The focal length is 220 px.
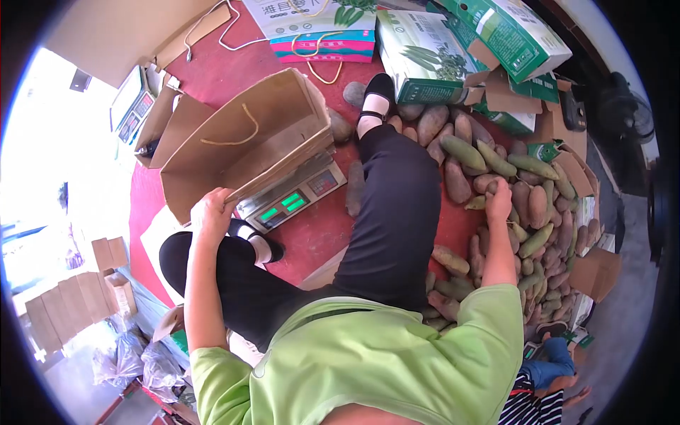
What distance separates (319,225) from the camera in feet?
2.362

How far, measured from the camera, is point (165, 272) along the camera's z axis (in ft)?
1.016

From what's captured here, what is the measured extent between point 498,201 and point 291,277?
706mm

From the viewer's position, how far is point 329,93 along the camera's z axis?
2.182 feet

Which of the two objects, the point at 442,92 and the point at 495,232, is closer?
the point at 495,232

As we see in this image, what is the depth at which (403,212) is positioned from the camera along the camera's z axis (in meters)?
0.297

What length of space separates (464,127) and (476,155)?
0.316 ft

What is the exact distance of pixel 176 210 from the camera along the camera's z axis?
36.5 cm

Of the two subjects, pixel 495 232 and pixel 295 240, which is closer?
pixel 495 232

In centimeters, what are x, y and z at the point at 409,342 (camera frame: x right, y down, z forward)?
(9.7, 16.9, 23.1)

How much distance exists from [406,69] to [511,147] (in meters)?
0.547

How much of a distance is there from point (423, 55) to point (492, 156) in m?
0.385

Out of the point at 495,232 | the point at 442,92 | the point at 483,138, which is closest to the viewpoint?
the point at 495,232

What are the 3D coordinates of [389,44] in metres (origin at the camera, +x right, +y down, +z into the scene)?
(0.162, -0.492, 0.485)

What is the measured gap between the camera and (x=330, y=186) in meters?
0.672

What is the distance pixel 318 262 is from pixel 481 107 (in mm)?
798

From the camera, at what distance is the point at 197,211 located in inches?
12.77

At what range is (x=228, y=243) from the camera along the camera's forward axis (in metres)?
0.529

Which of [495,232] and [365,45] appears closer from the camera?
[495,232]

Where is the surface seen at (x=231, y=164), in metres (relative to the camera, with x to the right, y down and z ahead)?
(-0.311, -0.143, 0.598)

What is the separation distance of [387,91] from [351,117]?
0.152 m

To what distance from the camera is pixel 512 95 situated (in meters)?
0.463

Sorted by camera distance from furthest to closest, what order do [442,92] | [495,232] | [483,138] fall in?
[483,138]
[442,92]
[495,232]
